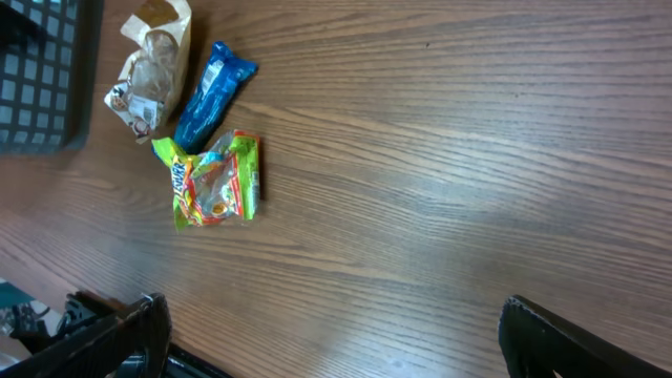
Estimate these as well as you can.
Between the spot at (205, 34) and the spot at (77, 195), the nearer to the camera turns out to be the spot at (205, 34).
Taking depth into account, the spot at (77, 195) and the spot at (205, 34) are 38 centimeters apart.
The distance from the camera to the spot at (227, 322) is 47 centimeters.
Relative to the camera, the spot at (601, 307) sits at a depth of 30 centimeters.
The spot at (271, 342) appears at a camera distance of 44 centimeters.
From the spot at (601, 307) to the spot at (195, 300) it is 48 centimeters.
